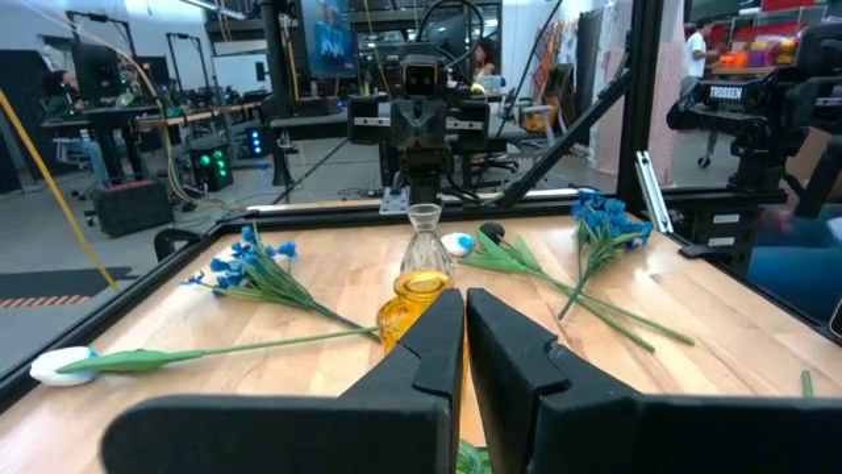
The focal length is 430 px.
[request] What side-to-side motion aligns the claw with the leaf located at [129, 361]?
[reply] Left: 276 millimeters.
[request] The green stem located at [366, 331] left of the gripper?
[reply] Yes.
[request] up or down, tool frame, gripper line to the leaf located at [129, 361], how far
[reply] Down: 176 millimeters.
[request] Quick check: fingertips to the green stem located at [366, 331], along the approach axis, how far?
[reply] 282 millimeters.
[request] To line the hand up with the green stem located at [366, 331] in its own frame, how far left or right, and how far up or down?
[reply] Left: 70 millimeters; down: 180 millimeters.
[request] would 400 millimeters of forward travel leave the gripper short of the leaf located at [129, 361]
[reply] No.
